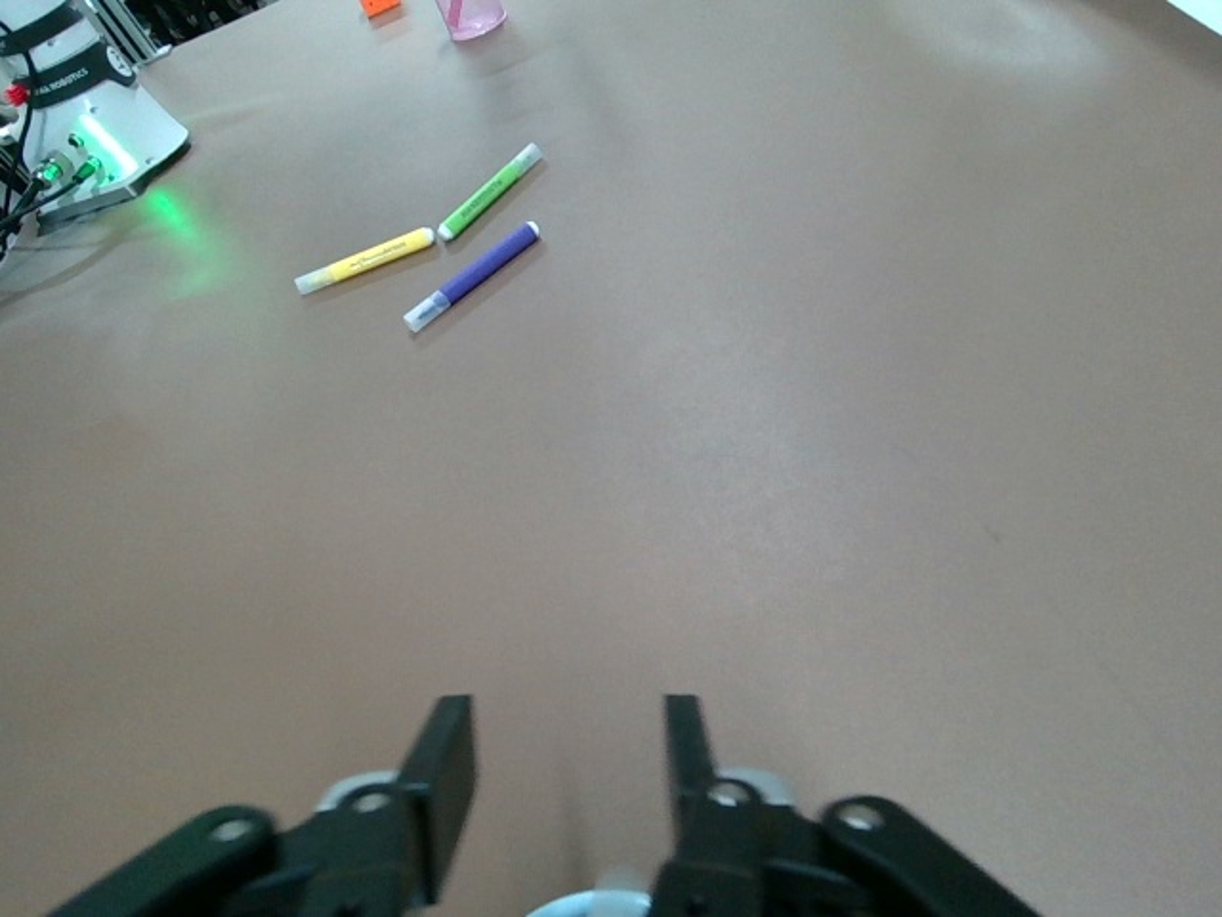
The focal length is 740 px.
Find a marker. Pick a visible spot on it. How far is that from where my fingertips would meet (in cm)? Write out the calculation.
Where the fingertips would meet: at (566, 730), depth ≈ 16.4 cm
Marker: at (524, 237), depth ≈ 59.2 cm
Ahead = object depth − fingertip depth = 59.2 − 16.4 = 42.8 cm
Right of the fingertips ≈ -6.2 cm
Down from the fingertips ≈ -23.9 cm
Straight-line distance = √(ahead² + right² + down²) = √(42.8² + (-6.2)² + (-23.9)²) = 49.4 cm
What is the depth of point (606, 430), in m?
0.44
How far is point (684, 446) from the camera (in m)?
0.42
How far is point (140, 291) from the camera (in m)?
0.77
